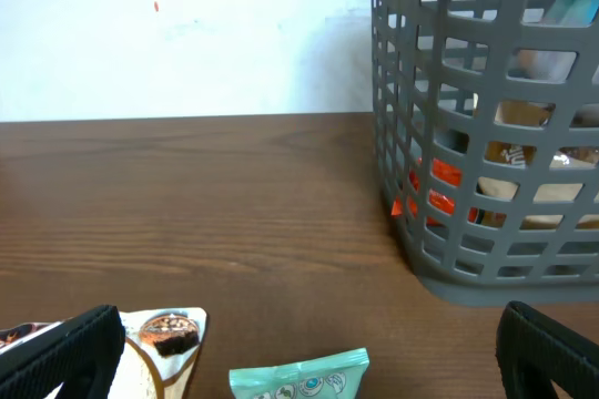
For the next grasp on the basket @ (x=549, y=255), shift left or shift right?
right

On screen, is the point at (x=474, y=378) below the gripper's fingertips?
yes

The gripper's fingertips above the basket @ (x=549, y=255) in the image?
no

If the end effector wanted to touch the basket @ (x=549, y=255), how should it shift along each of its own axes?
right 16.6 cm, down 6.0 cm, forward 11.9 cm

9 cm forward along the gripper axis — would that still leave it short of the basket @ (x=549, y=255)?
yes

